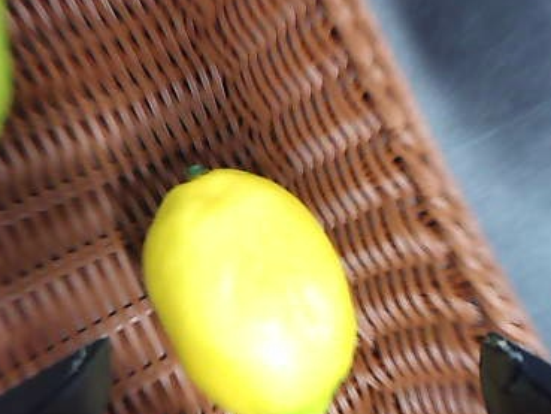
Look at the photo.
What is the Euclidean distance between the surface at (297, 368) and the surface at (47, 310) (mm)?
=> Around 87 mm, point to point.
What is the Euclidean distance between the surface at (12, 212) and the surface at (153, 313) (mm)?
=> Around 55 mm, point to point.
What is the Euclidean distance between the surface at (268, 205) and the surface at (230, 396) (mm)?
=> Around 54 mm, point to point.
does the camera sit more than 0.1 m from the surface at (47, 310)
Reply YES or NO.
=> YES
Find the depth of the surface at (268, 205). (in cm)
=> Roughly 19.3 cm.
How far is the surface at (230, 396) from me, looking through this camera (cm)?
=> It's about 18.7 cm away.
